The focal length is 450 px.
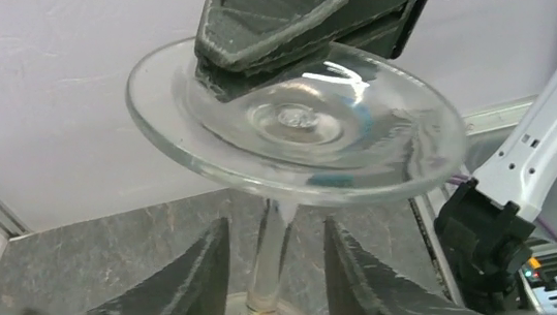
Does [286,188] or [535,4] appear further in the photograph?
[535,4]

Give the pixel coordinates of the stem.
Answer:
(270, 253)

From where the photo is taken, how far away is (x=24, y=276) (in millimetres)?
736

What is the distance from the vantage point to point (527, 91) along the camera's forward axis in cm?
73.5

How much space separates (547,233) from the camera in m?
0.555

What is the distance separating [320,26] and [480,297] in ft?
1.616

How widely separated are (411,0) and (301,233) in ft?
1.763

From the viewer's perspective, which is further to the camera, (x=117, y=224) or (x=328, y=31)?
(x=117, y=224)

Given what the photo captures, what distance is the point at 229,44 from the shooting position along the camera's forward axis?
9.8cm

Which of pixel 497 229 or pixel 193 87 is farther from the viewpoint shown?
pixel 497 229

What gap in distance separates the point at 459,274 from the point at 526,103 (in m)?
0.365

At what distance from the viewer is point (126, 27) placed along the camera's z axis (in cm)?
62.3

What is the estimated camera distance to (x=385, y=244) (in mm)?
608

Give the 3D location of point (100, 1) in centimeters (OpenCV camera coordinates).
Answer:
(-23.4, -20.6, 59.7)

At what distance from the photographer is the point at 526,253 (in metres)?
0.435

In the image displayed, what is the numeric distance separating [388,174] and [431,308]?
1.01 inches

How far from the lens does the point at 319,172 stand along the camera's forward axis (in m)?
0.084

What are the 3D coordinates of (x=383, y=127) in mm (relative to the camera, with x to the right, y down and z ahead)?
(24, -7, 100)
